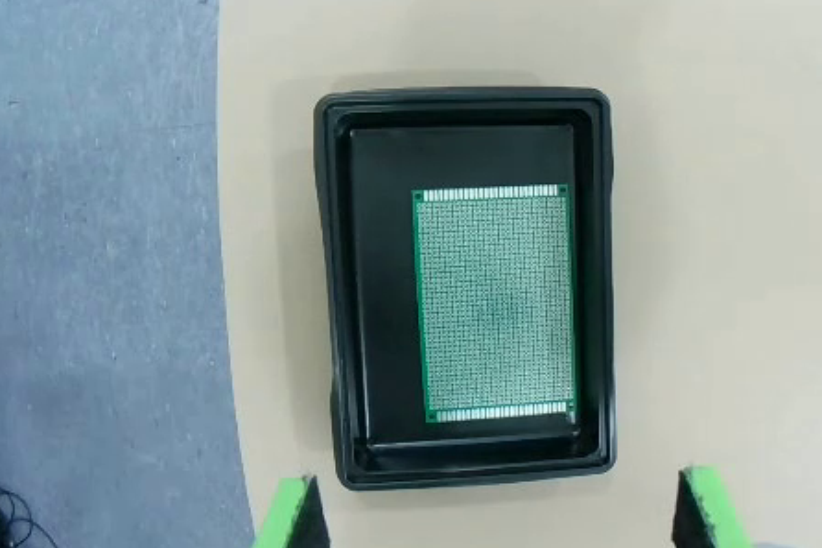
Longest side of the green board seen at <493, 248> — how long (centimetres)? ~11.8 cm
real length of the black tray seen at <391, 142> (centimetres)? ~18.9 cm
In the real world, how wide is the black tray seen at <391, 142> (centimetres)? ~13.3 cm
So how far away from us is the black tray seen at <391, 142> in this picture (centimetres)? ~32.4 cm
